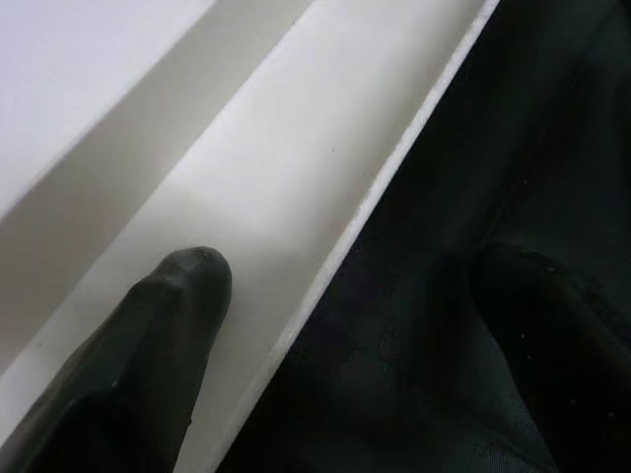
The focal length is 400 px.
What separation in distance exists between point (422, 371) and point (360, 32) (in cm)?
11.6

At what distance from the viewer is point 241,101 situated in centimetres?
13.3

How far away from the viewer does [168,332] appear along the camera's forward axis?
2.58 inches

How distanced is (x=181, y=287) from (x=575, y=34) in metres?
0.159

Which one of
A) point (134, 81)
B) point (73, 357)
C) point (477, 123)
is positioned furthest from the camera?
point (477, 123)

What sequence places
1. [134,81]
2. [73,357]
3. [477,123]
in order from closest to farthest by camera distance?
[73,357], [134,81], [477,123]

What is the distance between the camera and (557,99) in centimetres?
13.5

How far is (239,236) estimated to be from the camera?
0.116 metres

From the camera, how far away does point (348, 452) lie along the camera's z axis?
9.8 centimetres

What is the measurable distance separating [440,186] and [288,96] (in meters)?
0.059

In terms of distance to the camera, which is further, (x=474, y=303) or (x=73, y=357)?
(x=474, y=303)

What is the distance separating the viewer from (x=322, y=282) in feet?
0.297

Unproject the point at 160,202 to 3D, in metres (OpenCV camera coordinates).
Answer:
(-0.047, -0.010, 0.119)

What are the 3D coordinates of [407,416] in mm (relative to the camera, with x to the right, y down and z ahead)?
(22, 46, 101)

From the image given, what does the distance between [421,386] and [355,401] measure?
17mm

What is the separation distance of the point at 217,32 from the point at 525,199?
0.102 m

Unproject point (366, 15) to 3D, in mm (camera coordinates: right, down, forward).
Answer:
(17, -81, 146)

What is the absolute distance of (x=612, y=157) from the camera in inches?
5.03

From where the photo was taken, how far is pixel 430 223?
0.391ft

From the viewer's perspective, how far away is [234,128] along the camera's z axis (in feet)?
0.424

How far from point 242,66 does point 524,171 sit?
0.096m

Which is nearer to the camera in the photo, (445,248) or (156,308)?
(156,308)
